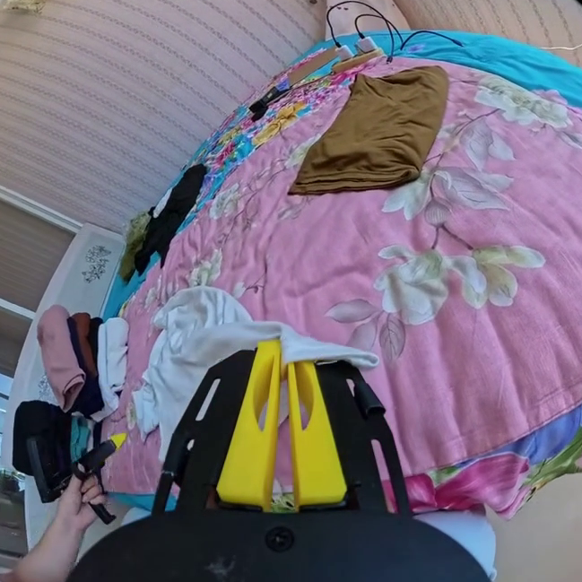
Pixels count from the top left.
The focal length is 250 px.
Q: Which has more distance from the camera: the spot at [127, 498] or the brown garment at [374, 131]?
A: The farther one is the spot at [127, 498].
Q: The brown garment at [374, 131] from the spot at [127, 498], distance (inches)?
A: That's roughly 38.1in.
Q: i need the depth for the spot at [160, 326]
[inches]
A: I'd say 21.8in.
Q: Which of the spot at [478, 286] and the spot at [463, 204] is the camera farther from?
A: The spot at [463, 204] is more distant.
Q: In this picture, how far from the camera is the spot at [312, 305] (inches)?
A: Approximately 10.6in.
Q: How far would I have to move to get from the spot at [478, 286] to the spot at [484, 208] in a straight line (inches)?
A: ~3.3in
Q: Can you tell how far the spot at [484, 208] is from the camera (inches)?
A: It's roughly 7.5in from the lens.
